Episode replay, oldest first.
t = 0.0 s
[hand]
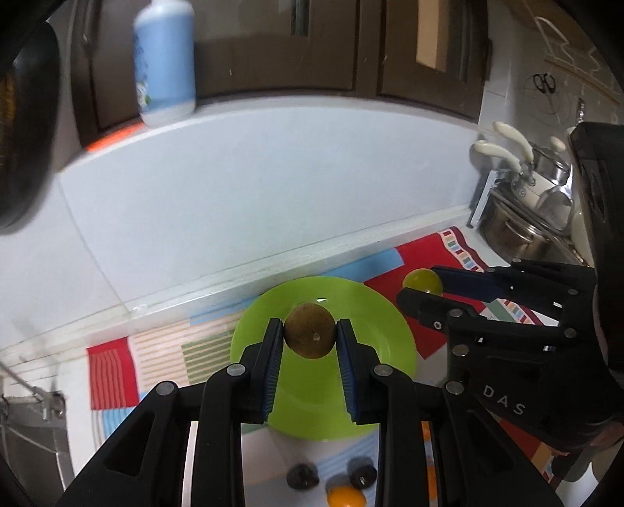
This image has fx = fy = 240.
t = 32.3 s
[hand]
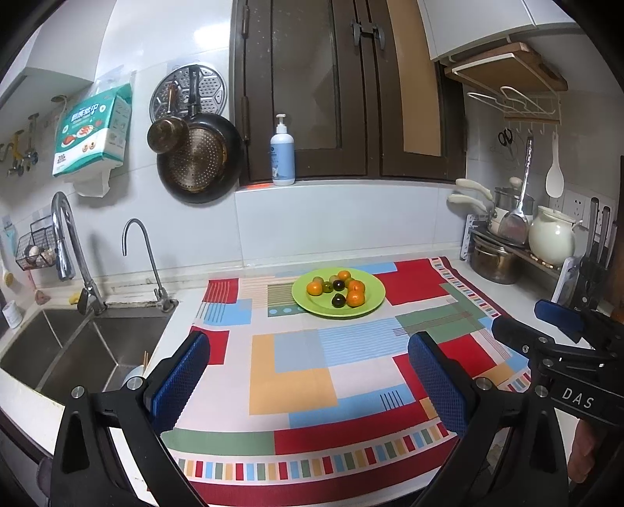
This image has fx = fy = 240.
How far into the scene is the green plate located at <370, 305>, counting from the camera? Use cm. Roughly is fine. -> 49 cm
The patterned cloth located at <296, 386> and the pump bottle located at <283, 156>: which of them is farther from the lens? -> the pump bottle
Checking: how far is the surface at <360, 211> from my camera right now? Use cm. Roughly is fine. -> 62 cm
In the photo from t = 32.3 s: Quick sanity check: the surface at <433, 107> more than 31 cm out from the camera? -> yes
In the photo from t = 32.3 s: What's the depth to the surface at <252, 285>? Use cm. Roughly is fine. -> 61 cm
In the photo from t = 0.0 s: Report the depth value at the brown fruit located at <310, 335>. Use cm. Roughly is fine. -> 11 cm
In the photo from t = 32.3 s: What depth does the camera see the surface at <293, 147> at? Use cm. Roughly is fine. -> 54 cm
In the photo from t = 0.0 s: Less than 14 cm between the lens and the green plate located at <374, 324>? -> no
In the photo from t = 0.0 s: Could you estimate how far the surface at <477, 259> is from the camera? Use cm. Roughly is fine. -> 41 cm
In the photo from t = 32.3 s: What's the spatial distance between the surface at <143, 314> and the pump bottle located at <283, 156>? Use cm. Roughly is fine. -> 55 cm
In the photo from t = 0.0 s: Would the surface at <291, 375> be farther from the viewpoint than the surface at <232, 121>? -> yes
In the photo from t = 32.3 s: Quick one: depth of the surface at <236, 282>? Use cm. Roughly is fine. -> 61 cm
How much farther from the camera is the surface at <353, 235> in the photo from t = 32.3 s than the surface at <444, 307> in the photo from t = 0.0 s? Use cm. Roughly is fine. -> 54 cm
